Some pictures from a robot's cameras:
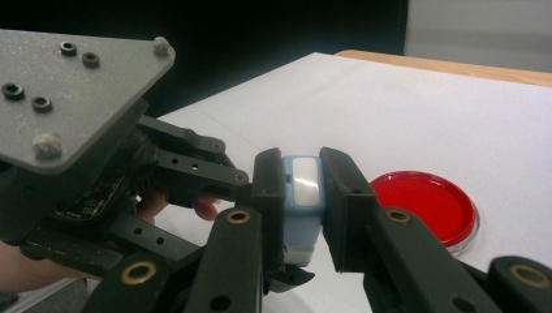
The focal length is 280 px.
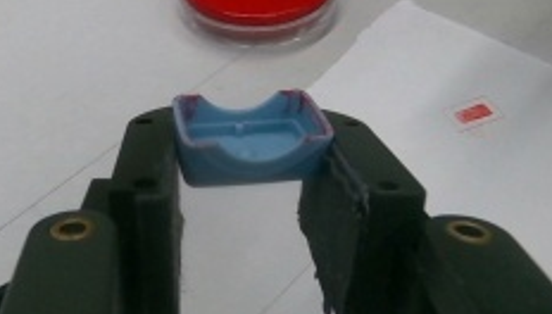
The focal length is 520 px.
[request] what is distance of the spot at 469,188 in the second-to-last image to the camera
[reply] Roughly 0.229 m.
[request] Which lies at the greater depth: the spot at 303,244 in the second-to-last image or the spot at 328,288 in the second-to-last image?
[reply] My answer is the spot at 328,288 in the second-to-last image.
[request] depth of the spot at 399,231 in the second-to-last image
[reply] 0.064 m or so.
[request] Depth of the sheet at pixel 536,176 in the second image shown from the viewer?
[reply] That's 0.207 m.
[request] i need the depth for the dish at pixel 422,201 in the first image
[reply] 0.210 m, roughly.
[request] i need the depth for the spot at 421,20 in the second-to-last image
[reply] About 1.425 m from the camera.
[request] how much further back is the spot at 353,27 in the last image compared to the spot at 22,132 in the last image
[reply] by 0.053 m
